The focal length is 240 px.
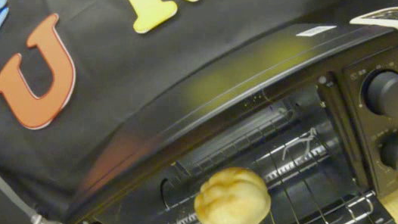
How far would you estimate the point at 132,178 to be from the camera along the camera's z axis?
0.556 ft

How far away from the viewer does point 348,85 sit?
0.448 ft

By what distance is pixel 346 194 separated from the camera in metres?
0.188

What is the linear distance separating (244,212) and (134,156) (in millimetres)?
102

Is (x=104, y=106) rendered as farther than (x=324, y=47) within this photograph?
Yes

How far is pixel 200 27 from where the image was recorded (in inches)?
21.42

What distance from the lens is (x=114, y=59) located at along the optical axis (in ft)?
1.873

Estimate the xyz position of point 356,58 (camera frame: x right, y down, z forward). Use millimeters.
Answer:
(95, -46, 130)

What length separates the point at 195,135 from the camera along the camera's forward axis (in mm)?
156

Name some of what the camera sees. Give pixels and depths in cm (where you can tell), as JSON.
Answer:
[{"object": "round golden bread roll", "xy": [232, 201], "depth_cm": 18.5}, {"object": "wire rack", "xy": [308, 206]}, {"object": "toaster oven", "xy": [277, 138]}]

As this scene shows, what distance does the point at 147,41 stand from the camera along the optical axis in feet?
1.837

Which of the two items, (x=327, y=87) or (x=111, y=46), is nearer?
(x=327, y=87)

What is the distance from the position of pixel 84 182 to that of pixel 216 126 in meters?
0.175

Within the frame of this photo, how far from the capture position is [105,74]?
57.7 centimetres

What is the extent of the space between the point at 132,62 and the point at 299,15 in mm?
412

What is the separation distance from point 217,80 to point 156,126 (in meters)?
0.072

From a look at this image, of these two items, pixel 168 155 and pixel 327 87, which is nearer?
pixel 327 87

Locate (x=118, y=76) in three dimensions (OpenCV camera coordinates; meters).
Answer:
(-0.206, -0.107, 0.577)
